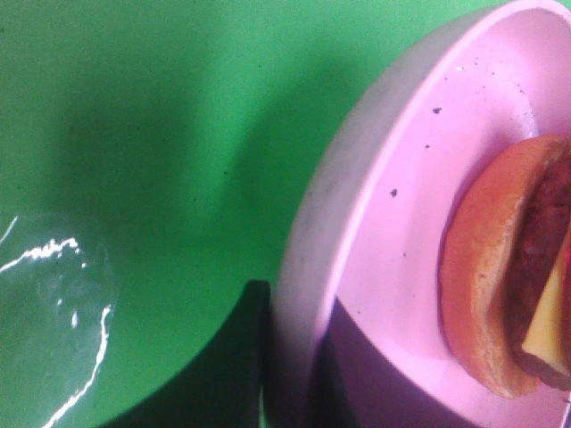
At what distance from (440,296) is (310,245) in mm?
93

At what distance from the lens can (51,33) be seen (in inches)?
5.25

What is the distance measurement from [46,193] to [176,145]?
44mm

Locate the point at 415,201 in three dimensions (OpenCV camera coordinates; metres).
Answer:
(0.043, 0.001, 0.148)

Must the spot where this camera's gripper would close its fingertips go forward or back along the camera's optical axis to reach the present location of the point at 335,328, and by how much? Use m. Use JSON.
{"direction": "back", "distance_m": 0.030}

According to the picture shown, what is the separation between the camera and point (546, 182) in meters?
0.151

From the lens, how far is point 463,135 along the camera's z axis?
15.5 centimetres

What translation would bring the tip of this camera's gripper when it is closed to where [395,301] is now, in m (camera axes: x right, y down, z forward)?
(0.036, 0.003, 0.029)

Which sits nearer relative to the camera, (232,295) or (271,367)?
(271,367)

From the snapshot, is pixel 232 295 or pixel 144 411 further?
pixel 232 295

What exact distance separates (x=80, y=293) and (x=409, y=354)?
11.3 cm

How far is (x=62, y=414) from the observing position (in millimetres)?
150

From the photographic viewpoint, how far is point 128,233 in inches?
6.09

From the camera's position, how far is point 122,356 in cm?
15.9

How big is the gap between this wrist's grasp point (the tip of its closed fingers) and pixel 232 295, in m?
0.067

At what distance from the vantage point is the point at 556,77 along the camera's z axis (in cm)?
16.1

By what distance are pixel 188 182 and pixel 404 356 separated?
0.098 metres

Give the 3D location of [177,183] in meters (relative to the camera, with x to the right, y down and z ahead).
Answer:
(-0.040, -0.006, 0.163)

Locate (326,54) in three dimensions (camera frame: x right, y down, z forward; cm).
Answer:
(1.8, -6.3, 19.6)

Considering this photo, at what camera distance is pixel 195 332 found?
6.91 inches

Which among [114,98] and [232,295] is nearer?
[114,98]

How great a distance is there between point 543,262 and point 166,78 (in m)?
0.138

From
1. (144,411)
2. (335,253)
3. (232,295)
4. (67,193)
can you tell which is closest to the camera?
(144,411)

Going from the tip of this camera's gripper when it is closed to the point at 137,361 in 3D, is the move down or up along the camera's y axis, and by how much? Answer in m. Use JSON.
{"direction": "down", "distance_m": 0.028}

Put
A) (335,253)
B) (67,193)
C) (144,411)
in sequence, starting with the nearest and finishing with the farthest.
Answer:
(144,411), (335,253), (67,193)

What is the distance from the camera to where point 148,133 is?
6.08 inches

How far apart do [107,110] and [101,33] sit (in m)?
0.024
